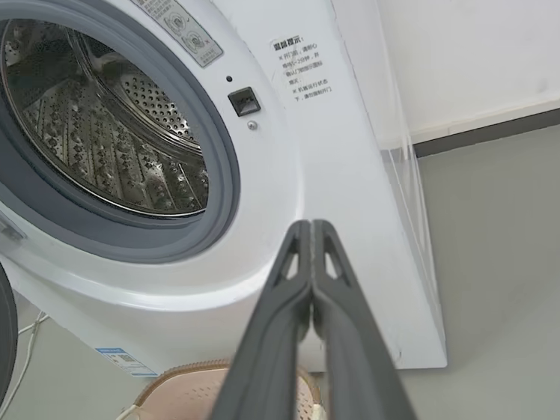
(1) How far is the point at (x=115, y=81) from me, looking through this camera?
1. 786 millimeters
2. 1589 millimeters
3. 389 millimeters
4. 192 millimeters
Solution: 1. 786 millimeters
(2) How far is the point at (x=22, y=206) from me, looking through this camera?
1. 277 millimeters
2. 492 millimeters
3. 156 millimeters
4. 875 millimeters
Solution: 2. 492 millimeters
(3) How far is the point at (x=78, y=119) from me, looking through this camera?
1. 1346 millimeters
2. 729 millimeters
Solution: 2. 729 millimeters
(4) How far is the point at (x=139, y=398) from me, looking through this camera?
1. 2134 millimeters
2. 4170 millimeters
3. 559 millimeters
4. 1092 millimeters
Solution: 3. 559 millimeters
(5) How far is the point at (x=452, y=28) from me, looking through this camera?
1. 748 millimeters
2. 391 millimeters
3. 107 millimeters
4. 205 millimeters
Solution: 1. 748 millimeters
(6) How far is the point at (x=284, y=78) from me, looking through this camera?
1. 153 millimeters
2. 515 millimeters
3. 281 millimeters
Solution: 3. 281 millimeters
